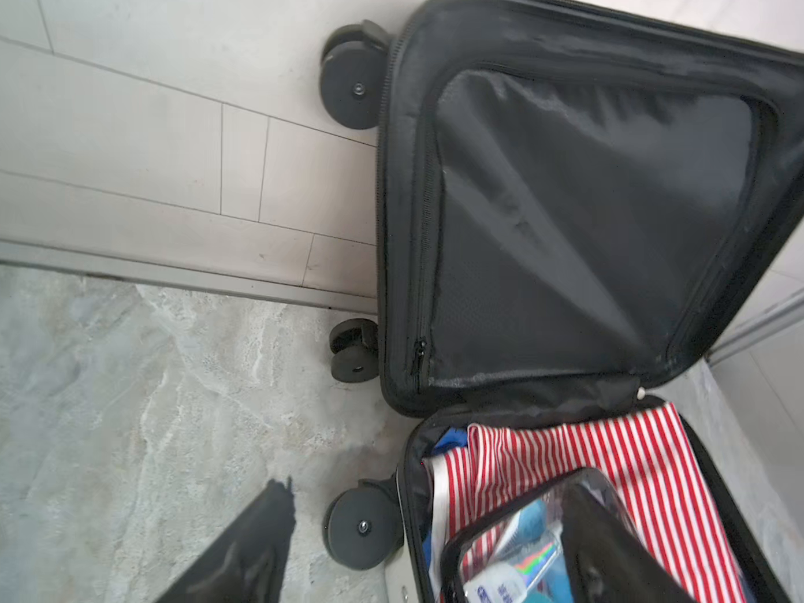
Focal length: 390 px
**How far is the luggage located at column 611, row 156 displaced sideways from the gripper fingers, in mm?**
Right 152 millimetres.

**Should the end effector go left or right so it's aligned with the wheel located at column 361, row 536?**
Left.

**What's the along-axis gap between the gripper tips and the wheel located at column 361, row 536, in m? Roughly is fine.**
Roughly 0.14 metres.

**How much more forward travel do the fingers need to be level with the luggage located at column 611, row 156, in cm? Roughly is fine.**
Roughly 25 centimetres.

